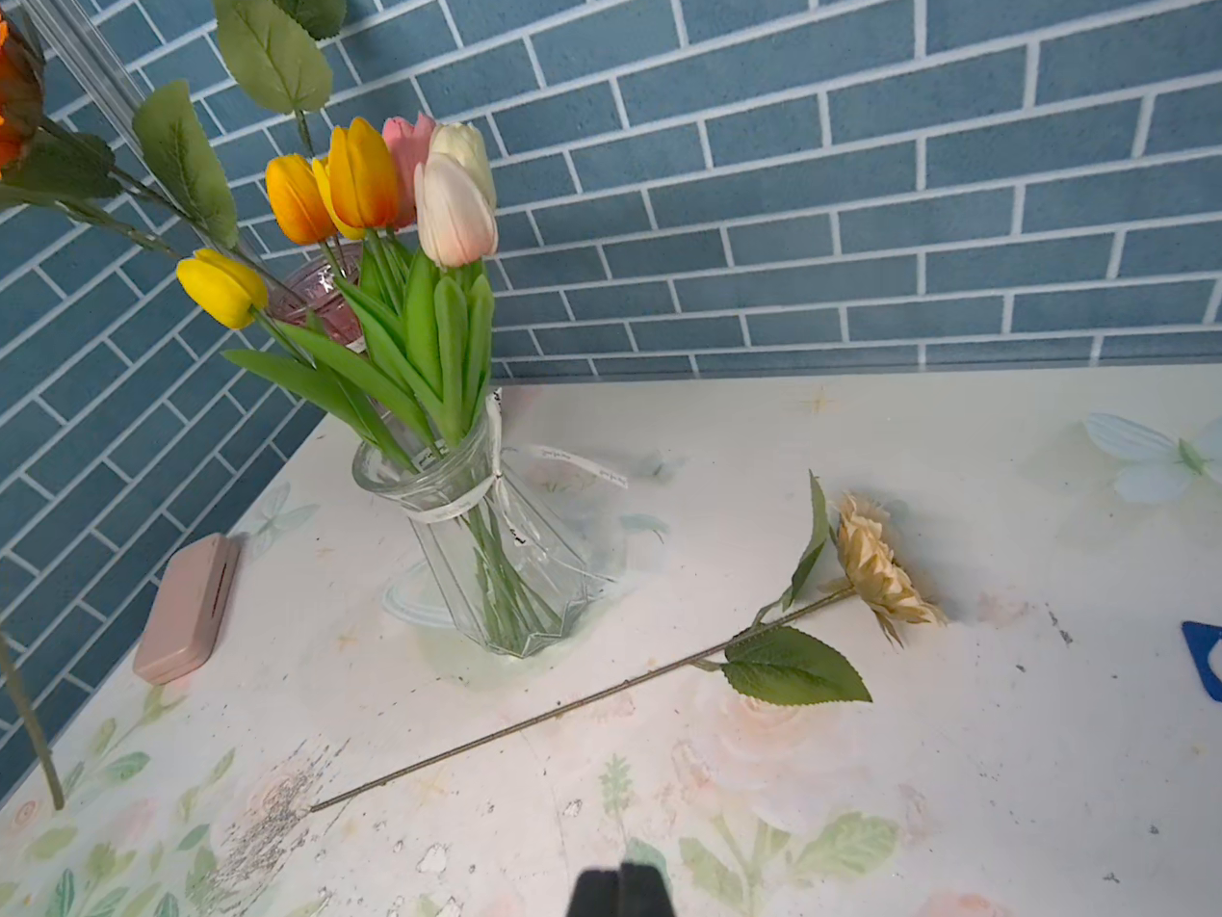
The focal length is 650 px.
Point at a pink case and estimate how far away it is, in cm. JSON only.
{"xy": [199, 576], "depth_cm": 68.1}
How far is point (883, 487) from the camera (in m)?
0.496
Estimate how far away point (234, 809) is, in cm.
51.3
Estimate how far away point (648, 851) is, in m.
0.389
